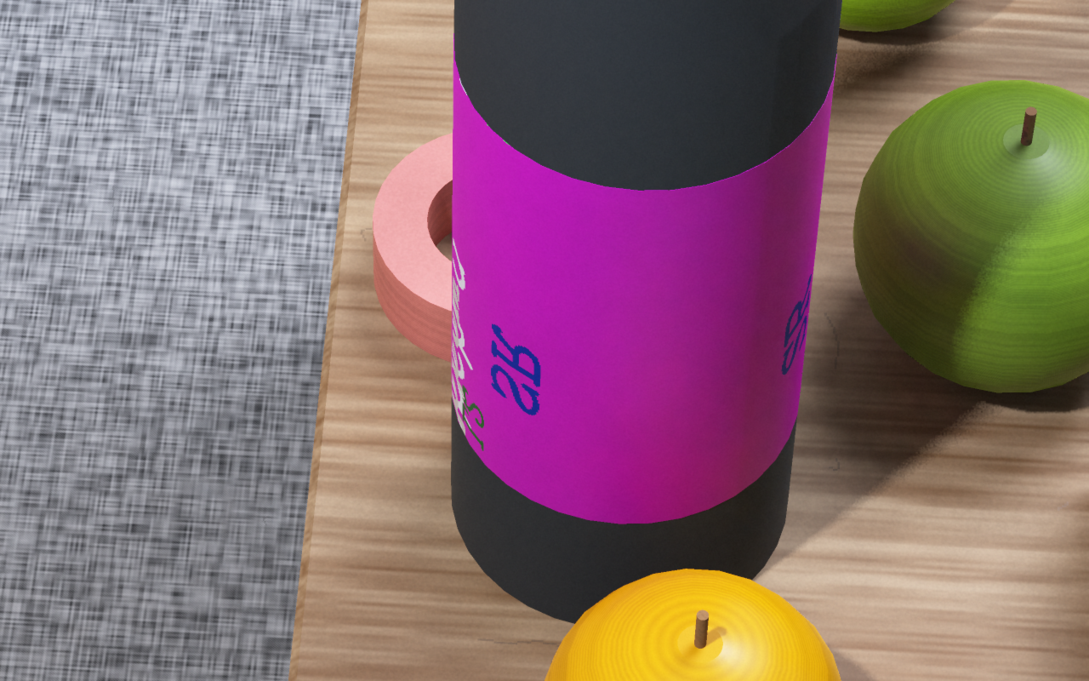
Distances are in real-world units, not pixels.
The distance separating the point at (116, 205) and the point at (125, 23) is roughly 10.5 cm.
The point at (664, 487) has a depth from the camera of 93.3 cm.
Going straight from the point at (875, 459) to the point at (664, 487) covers 8.7 cm.
